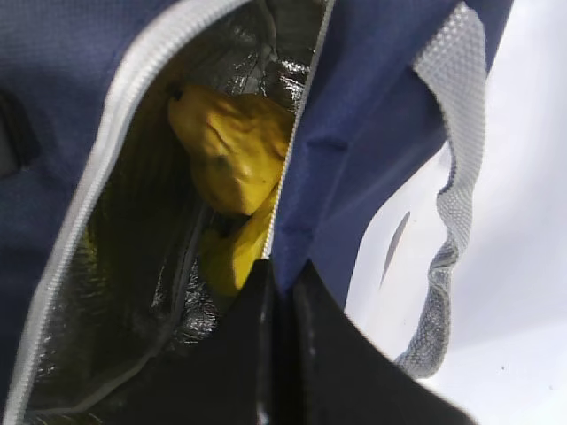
Q1. How far into the scene is the spot at pixel <398, 374>, counting from the camera, in millimetres? No need to be exact.
A1. 68 millimeters

Q2. Need depth of the spot at pixel <534, 372> from the camera. (Unit: millimetres) No need to be exact.
A2. 299 millimeters

Q3. Checking: how far is the spot at pixel <436, 290> from my camera right now, in millimetres? No need to be exact.
A3. 317 millimeters

Q4. Distance of the spot at pixel <542, 241> from the lens, in millimetres? No need to be exact.
A4. 303 millimeters

Q5. Checking: how far is the spot at pixel <266, 359> from my camera right now, in millimetres? No need to be exact.
A5. 74 millimeters

Q6. In this picture, how far from the camera is the spot at pixel <480, 266>, in millimetres? No need to be exact.
A6. 312 millimeters

